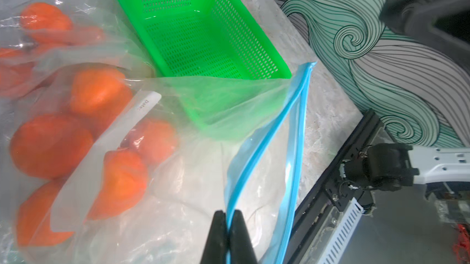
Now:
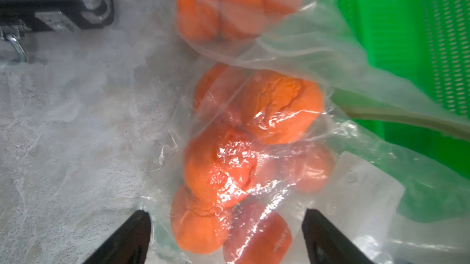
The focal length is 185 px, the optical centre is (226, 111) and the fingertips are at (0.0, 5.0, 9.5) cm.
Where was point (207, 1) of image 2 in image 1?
[7, 59]
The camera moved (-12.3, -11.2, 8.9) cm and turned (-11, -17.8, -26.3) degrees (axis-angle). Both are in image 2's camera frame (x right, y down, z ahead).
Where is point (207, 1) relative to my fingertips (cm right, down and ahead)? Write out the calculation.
In image 1: (7, 59)
Lens distortion: small
Without the rotation = (7, 59) rotated by (11, 17.8, 26.3) degrees = (137, -33)
Disparity in x = 137 - 207 = -70 px
Pixels from centre = 137 - 226 = -89 px
Depth = (focal length * move right - pixels from centre * move ahead) / disparity = (185 * (-12.3) - (-89) * 8.9) / (-70) = (-2275.5 - (-792.1)) / (-70) = -1483.4 / (-70) = 21.2 cm
Right of the camera: about -2.2 cm
Down from the camera: about -11.8 cm
From the fingertips = (right, down, depth) - fingertips = (-2.2, -11.8, 21.2) - (0.0, 5.0, 9.5) = (-2.2, -16.8, 11.7) cm
Between the fingers? no
